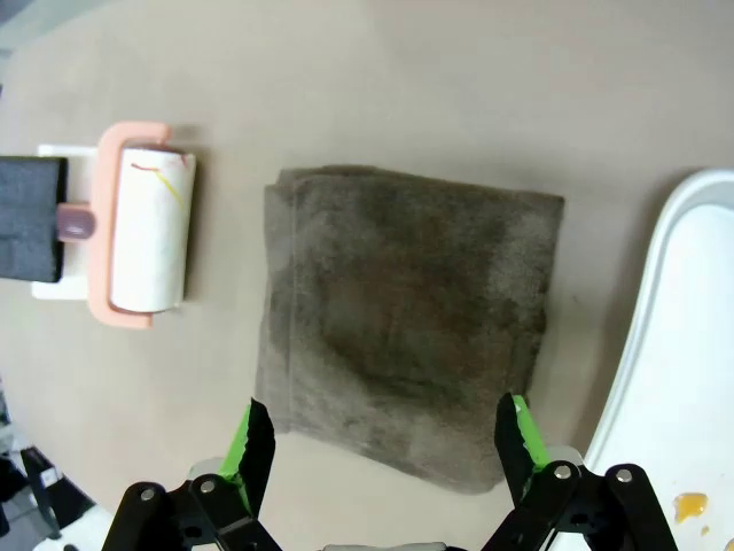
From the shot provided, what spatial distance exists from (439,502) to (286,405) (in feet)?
0.422

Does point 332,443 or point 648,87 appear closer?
point 648,87

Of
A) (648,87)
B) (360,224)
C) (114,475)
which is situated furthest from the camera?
(114,475)

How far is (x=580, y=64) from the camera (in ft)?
0.563

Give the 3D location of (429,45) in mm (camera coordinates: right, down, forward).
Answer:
(40, -137, 207)

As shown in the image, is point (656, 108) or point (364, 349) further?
point (364, 349)

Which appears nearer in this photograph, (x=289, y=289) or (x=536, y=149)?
(x=536, y=149)

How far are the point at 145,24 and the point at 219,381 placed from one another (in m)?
0.355

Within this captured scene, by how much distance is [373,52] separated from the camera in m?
0.223

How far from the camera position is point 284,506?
0.320 m

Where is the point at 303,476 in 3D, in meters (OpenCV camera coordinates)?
(-0.043, 0.147, 0.302)

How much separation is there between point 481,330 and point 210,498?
0.547ft

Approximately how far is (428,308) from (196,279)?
19.4 centimetres

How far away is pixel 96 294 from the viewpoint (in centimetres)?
24.9

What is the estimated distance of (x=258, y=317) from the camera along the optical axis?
0.295 meters

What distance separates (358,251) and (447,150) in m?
0.077

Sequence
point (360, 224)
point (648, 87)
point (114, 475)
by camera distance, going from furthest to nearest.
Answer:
1. point (114, 475)
2. point (360, 224)
3. point (648, 87)

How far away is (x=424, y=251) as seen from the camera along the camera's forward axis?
225mm

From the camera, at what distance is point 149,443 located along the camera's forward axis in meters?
0.412

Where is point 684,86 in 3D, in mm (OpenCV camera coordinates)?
(165, -102, 146)

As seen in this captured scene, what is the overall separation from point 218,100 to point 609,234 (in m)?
0.278

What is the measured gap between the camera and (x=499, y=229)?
0.667 ft

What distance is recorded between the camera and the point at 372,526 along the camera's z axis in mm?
279
